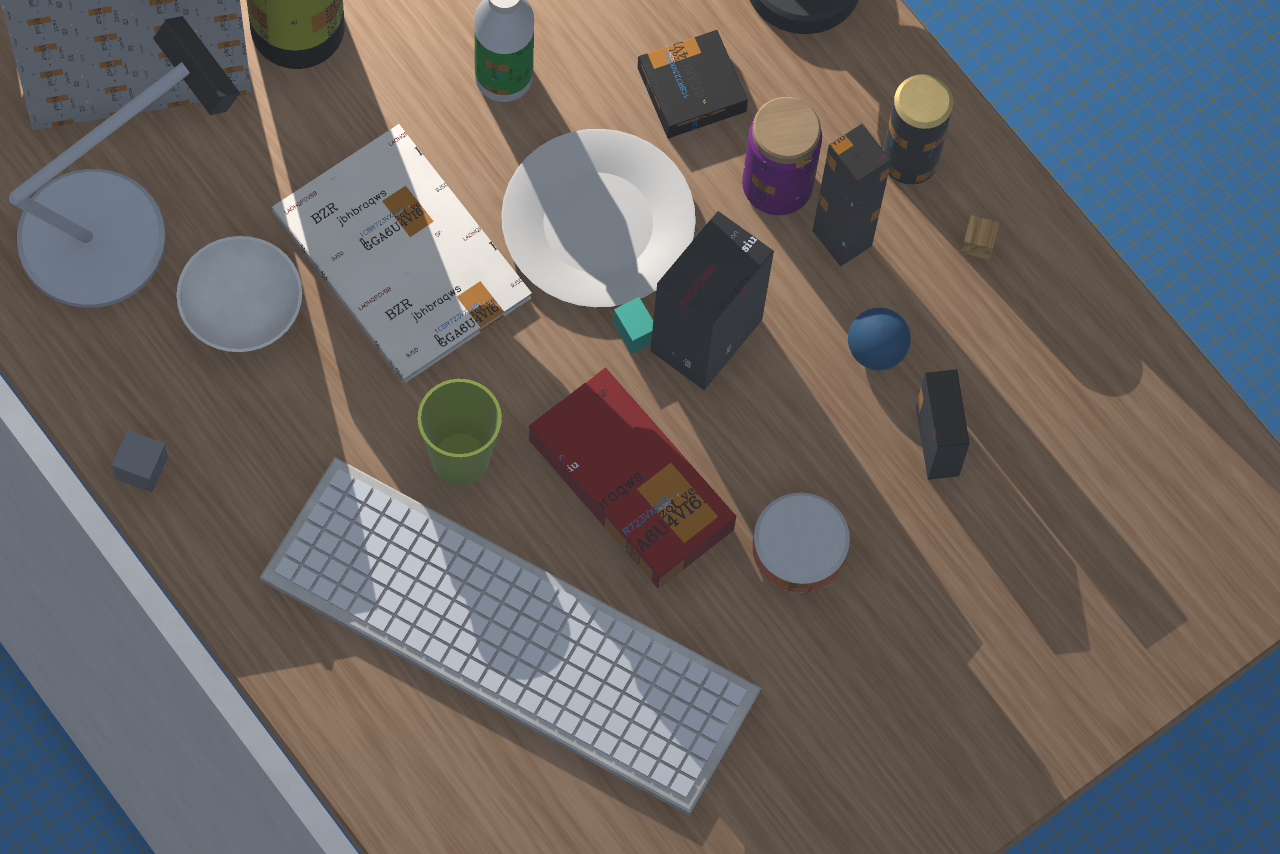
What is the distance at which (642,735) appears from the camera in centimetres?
356.6

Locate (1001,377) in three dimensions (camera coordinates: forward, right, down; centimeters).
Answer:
(371.3, 32.8, -4.5)

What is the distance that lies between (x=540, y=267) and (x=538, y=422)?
16.3 cm

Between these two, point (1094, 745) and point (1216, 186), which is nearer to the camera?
point (1094, 745)

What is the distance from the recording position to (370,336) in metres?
3.70

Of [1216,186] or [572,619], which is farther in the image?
[1216,186]

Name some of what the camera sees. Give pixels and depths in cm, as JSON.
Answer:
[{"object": "cup", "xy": [459, 429], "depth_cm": 366.4}]

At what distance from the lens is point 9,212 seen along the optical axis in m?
3.73

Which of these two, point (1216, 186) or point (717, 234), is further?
point (1216, 186)

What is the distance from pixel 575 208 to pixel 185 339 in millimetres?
376

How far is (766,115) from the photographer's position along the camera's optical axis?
11.986 feet

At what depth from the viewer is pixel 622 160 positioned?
148.15 inches

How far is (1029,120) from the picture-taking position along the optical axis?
4.73m

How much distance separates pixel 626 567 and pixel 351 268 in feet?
1.23

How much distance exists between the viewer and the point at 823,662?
3.61 meters

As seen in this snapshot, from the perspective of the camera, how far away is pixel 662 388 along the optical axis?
3697 mm

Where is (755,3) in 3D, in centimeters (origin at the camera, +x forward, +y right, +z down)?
(381.7, 10.8, -39.5)

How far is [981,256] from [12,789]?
131.1cm
